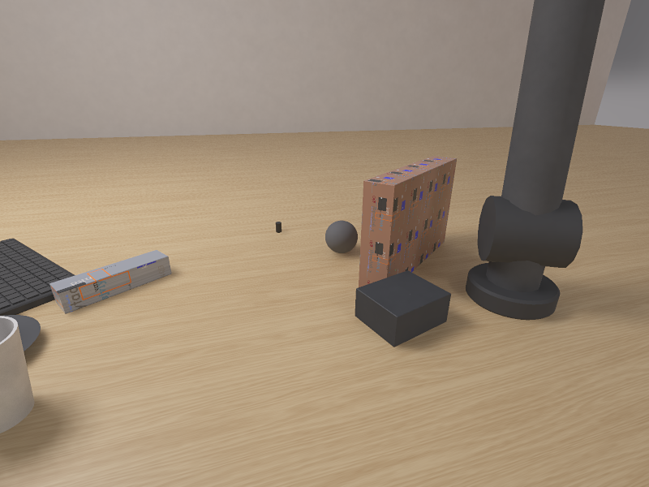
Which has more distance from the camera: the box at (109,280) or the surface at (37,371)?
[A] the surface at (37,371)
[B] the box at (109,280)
[B]
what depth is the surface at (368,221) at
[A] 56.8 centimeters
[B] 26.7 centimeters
[A]
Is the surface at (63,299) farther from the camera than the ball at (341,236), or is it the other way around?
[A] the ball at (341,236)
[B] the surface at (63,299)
[A]
